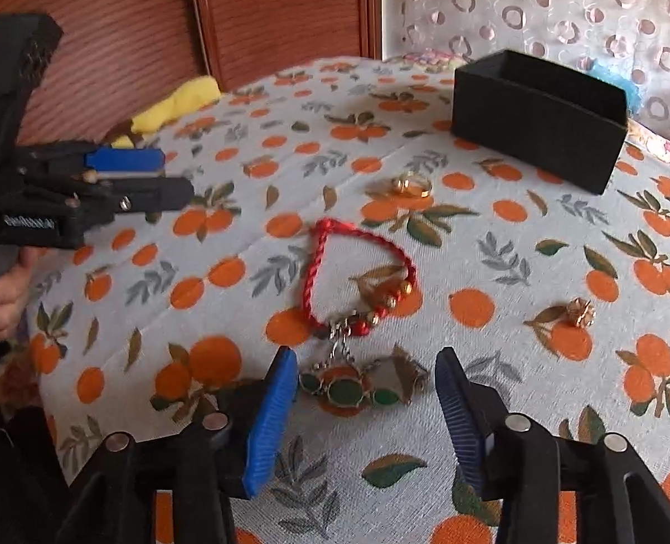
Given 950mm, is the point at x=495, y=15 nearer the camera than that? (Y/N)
N
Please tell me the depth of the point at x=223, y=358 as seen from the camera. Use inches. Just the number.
5.5
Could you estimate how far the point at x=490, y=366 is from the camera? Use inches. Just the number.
4.8
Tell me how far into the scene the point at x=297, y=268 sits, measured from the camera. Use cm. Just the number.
16.8
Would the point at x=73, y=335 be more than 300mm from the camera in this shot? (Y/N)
N
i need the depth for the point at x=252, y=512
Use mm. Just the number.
98
